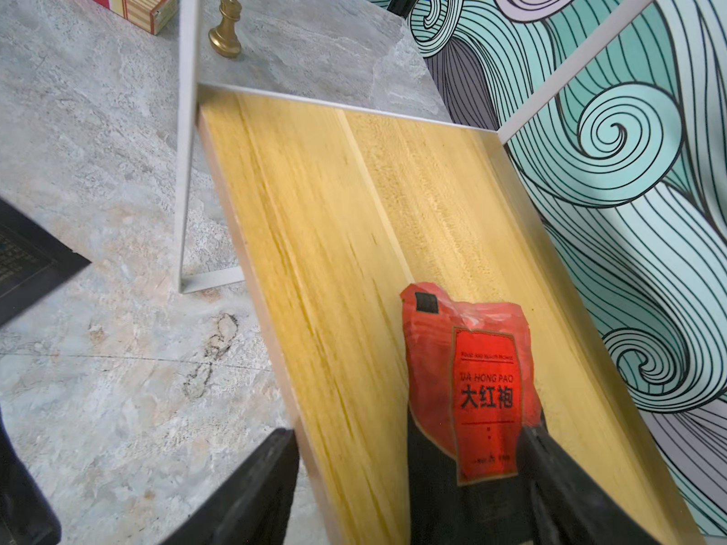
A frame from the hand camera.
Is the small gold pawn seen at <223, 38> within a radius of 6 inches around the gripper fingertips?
No.

